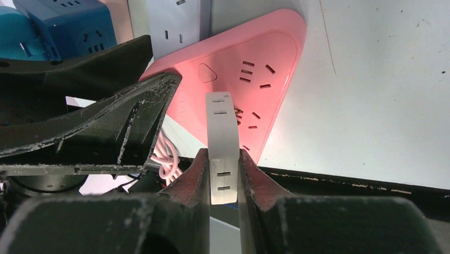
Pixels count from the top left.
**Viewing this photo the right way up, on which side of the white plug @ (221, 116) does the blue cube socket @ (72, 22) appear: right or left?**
left

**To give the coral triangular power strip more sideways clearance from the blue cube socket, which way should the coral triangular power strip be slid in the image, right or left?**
right

